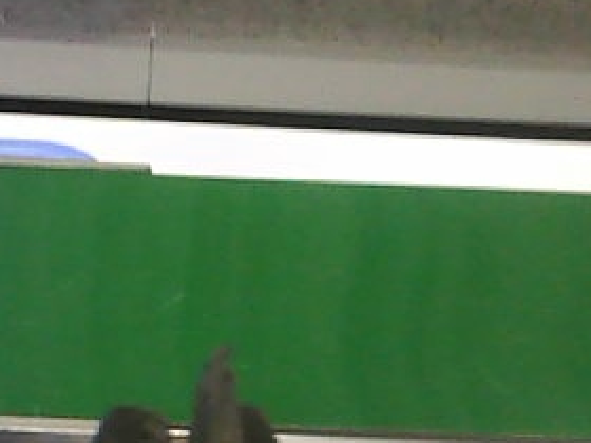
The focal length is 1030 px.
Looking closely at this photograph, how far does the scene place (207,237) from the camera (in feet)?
1.288

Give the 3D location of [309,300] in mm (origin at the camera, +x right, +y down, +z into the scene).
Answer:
(5, 28, 367)

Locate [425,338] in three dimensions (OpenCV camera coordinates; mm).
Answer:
(43, 40, 356)

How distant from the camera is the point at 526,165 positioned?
62.2cm

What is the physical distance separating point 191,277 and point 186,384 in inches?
2.26

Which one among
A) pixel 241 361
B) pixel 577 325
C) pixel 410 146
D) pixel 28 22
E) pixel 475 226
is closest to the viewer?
pixel 241 361

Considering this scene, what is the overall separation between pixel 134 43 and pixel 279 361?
30.8 centimetres

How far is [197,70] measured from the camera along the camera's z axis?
23.88 inches

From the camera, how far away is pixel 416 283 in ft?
1.255

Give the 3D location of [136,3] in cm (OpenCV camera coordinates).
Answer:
(-8.9, -12.3, 57.6)

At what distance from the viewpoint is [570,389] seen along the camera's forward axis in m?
0.343

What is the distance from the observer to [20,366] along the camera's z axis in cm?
31.8

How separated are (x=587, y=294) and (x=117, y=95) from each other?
1.066ft

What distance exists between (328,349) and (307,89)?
301mm

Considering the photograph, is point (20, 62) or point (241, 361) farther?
point (20, 62)

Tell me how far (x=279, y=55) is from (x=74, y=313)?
29.8 centimetres

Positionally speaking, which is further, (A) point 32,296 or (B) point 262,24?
(B) point 262,24

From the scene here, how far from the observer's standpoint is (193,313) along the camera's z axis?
0.353m

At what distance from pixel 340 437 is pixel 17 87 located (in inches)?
14.52

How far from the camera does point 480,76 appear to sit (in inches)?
24.55

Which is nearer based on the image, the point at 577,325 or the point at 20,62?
the point at 577,325

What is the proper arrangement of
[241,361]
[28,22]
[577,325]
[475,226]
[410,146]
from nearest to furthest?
[241,361] → [577,325] → [475,226] → [28,22] → [410,146]

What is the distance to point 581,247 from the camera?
0.415 m
